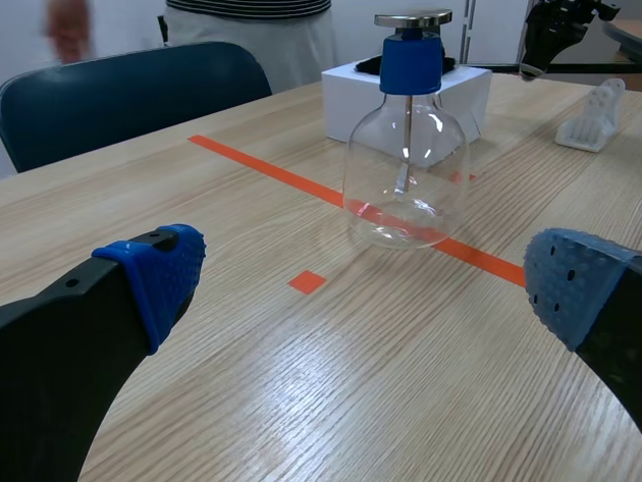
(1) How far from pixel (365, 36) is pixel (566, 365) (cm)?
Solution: 266.5
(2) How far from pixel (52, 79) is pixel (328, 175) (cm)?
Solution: 43.8
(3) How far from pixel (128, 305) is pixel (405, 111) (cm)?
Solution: 22.2
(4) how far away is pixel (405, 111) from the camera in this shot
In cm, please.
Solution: 25.8
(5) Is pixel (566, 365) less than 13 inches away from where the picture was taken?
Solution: yes
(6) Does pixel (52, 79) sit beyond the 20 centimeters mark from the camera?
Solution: yes
